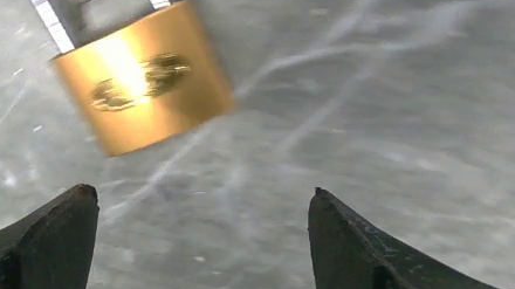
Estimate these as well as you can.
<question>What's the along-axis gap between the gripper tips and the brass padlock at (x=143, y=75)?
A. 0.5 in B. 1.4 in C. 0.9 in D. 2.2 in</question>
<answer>D.</answer>
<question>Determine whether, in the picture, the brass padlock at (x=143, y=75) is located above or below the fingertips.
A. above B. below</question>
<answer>A.</answer>
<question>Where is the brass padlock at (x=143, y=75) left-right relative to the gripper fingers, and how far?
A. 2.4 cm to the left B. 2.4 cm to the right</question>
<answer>A.</answer>
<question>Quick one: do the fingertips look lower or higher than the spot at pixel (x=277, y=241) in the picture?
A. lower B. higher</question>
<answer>B.</answer>
